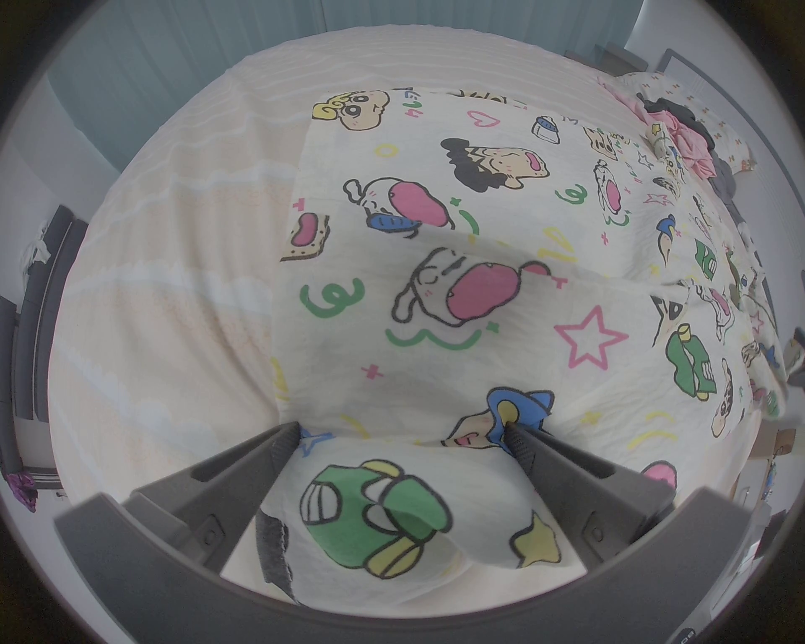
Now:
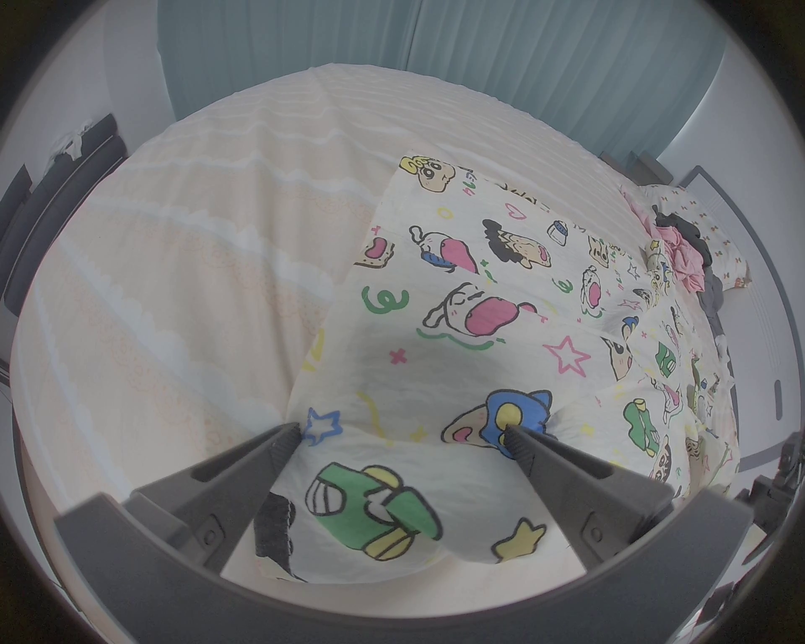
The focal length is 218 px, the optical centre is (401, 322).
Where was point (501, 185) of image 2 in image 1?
[455, 93]
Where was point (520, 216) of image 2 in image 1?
[490, 123]
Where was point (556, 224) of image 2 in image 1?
[540, 121]
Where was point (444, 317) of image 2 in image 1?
[417, 301]
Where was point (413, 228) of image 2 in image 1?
[347, 184]
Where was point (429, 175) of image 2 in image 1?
[355, 112]
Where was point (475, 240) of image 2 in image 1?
[436, 172]
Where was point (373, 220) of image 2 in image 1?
[294, 194]
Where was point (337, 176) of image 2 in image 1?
[251, 164]
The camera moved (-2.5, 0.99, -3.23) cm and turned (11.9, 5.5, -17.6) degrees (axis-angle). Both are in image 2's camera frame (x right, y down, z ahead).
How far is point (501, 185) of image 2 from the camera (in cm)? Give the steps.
Same point in image 1: (455, 93)
Lens distortion: too large to triangulate
Estimated depth ≈ 17.9 cm
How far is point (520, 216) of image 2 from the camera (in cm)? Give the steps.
Same point in image 1: (490, 123)
Lens distortion: too large to triangulate
Estimated depth ≈ 17.2 cm
